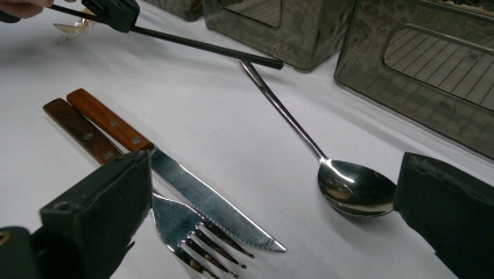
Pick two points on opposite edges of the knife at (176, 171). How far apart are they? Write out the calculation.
True size: about 1.5 cm
Edge pixels: (168, 183), (182, 165)
Apparent size = sqrt((182 - 168)^2 + (183 - 165)^2) = 23 px
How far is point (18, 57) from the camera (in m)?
0.271
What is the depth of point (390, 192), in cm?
13.4
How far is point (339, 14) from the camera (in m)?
0.214
